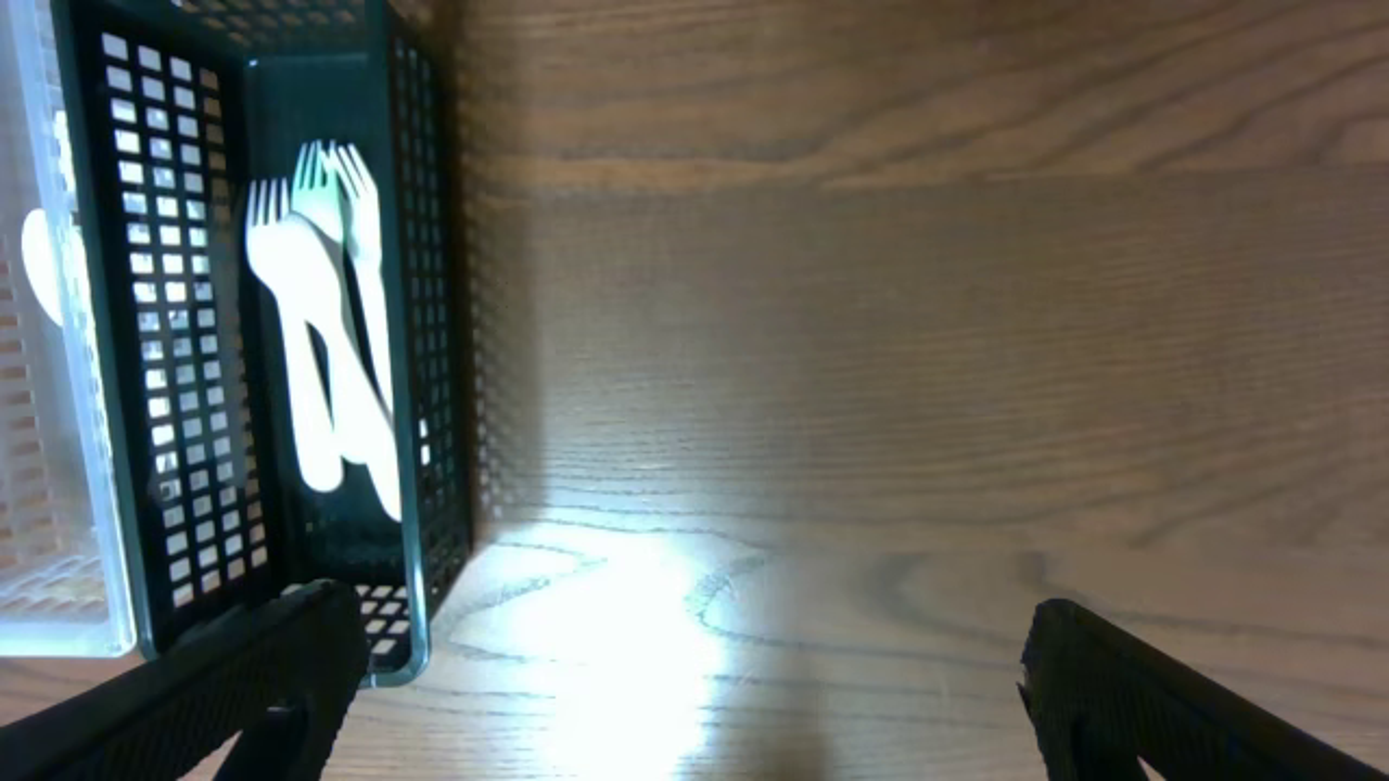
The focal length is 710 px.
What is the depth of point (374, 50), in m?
0.263
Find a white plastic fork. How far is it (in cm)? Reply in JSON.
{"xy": [268, 202], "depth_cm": 34.0}
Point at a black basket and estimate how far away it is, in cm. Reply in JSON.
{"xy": [209, 83], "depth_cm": 32.2}
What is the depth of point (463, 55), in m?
0.336
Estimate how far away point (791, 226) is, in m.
0.335
